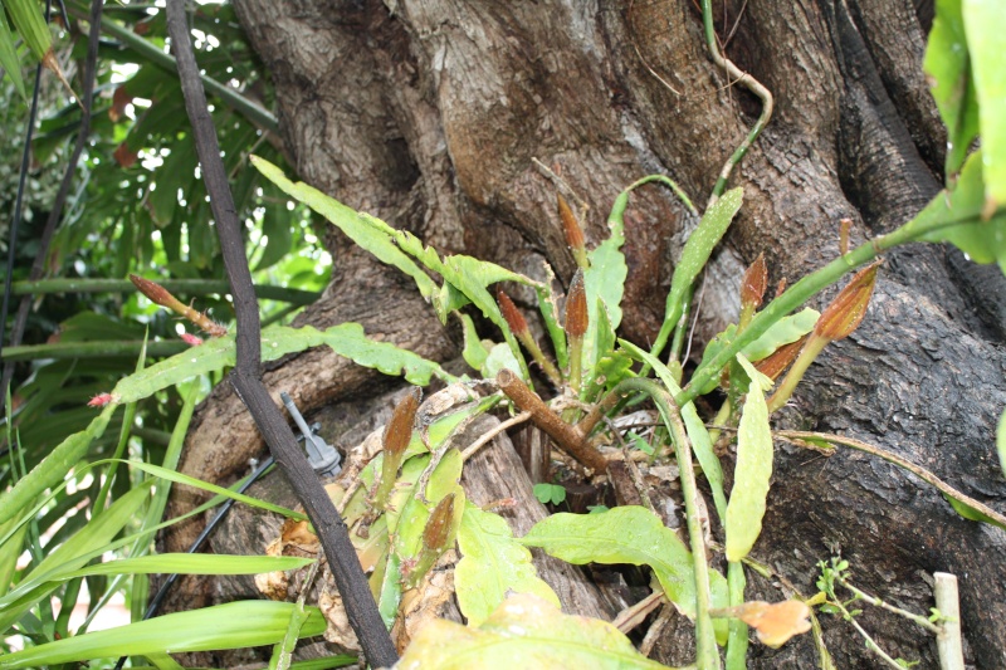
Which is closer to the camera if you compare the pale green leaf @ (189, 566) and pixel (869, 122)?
The pale green leaf @ (189, 566)
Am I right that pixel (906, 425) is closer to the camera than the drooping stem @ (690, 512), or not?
Nope
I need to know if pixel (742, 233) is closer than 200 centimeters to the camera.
Yep
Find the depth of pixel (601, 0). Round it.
116 centimeters
